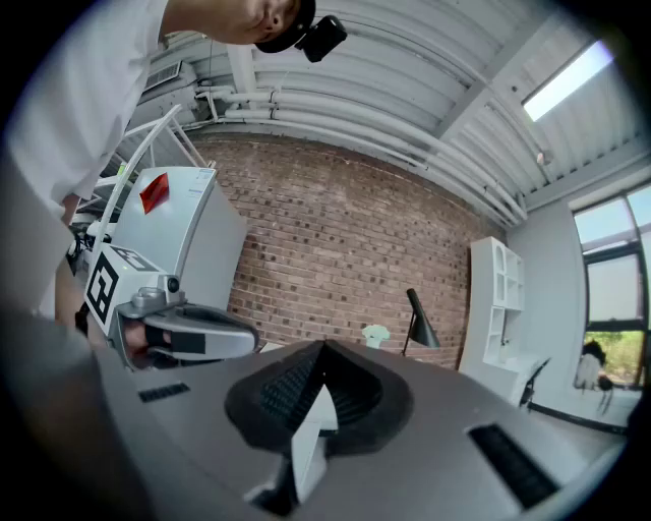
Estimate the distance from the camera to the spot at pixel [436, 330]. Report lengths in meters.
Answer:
1.134
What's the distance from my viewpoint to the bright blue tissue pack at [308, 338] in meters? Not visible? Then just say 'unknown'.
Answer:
unknown
